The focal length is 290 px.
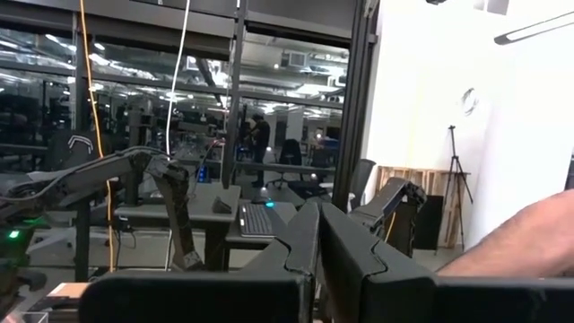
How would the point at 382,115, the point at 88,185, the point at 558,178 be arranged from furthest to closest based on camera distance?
the point at 382,115
the point at 558,178
the point at 88,185

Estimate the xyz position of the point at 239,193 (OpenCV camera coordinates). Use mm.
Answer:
(-263, 152, 1532)

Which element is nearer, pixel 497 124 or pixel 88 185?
pixel 88 185

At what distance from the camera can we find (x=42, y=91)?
310.7cm

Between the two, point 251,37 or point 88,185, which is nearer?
point 88,185

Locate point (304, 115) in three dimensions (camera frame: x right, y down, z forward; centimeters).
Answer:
(18.9, -63.3, 374.8)

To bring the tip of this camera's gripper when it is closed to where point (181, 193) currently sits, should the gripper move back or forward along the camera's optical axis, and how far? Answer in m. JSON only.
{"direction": "forward", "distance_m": 0.553}

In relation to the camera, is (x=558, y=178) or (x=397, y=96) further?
(x=397, y=96)

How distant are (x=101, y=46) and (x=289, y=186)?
2675 mm

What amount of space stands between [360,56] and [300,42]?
10.244 feet

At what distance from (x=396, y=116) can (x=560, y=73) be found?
4.951 ft

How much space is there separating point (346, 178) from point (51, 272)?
8.892ft

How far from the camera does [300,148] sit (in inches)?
149.07

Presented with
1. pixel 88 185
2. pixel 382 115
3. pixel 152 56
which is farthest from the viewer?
pixel 382 115

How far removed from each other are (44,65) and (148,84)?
1.044 metres

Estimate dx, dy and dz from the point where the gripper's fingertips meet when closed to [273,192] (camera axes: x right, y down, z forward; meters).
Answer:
(-0.226, 0.342, 3.648)

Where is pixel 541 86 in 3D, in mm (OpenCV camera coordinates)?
(2405, -745, 2745)

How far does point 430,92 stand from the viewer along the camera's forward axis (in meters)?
3.485

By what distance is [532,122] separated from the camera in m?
2.834

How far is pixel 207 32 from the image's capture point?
3.288 metres

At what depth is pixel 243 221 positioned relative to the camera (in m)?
1.340

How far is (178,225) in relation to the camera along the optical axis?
0.687 metres

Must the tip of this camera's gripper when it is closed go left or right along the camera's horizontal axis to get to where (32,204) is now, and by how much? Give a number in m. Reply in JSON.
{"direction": "left", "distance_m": 0.423}

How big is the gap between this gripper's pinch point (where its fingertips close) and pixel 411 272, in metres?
0.053

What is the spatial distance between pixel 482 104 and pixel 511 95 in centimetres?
38.0

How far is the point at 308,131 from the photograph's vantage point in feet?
12.429

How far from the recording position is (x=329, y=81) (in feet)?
12.309
